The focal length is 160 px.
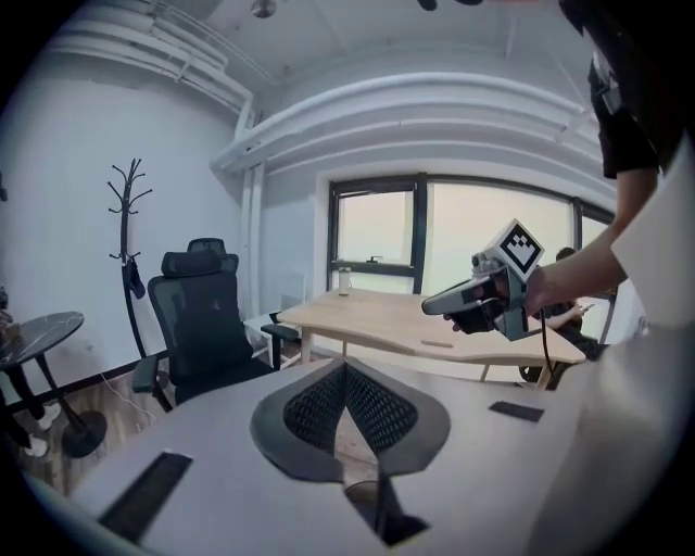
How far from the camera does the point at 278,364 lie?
77.9 cm

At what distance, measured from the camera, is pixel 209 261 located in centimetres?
82.3

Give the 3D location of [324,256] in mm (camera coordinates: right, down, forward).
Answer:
(-214, -215, 1675)

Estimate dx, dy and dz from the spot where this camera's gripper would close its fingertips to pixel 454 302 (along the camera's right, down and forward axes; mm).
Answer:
(138, -20, 83)

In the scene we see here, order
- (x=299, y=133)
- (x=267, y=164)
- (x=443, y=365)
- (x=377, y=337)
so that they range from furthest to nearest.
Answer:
1. (x=267, y=164)
2. (x=443, y=365)
3. (x=299, y=133)
4. (x=377, y=337)

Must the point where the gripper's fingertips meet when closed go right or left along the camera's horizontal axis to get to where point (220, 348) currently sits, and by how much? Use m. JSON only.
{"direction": "left", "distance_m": 0.674}

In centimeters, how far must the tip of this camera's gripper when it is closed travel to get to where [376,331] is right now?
52.9

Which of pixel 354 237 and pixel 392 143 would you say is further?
pixel 354 237

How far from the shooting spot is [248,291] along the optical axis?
1.654m

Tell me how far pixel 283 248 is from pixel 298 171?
0.810m

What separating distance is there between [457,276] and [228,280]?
1.776m

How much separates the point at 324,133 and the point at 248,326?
66.16 inches

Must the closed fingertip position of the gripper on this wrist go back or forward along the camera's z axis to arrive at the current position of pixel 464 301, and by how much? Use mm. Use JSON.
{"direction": "forward", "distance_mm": 77}

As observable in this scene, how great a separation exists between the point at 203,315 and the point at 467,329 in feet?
3.554

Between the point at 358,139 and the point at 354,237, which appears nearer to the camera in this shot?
the point at 358,139

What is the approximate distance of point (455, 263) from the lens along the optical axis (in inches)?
50.78

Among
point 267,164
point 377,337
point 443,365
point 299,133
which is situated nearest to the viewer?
point 377,337

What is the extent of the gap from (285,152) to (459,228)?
1766mm

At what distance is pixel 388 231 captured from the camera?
151.0 cm

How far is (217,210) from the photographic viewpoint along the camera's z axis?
147.8cm

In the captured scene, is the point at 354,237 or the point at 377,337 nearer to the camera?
the point at 377,337

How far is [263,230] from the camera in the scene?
1.729m

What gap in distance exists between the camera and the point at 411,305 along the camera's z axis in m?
0.915

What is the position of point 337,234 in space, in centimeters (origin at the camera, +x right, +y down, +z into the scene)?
(-8.1, -46.5, 170.7)

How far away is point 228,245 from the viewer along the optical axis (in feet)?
5.478

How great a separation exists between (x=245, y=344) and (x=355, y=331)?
2.234ft

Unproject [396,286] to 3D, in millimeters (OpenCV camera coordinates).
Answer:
(497, 82, 1520)
